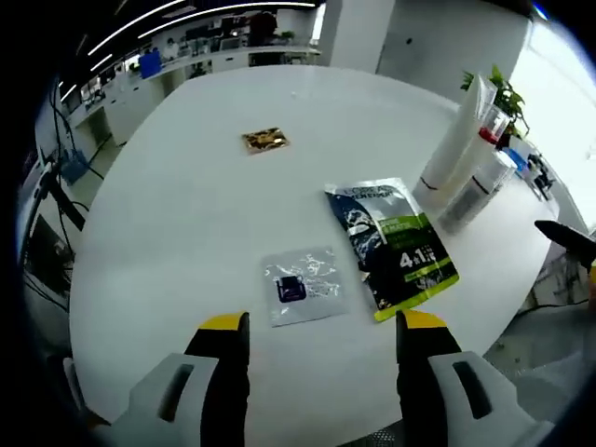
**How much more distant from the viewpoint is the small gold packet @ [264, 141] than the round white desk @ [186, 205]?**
8.1 cm

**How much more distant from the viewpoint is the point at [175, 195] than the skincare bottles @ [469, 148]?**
3.4 cm

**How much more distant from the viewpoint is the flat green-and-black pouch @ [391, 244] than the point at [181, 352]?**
8.0 cm

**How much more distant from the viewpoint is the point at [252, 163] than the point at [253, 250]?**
6.7 cm

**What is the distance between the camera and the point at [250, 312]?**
14.3 cm

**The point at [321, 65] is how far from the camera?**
195.9 cm

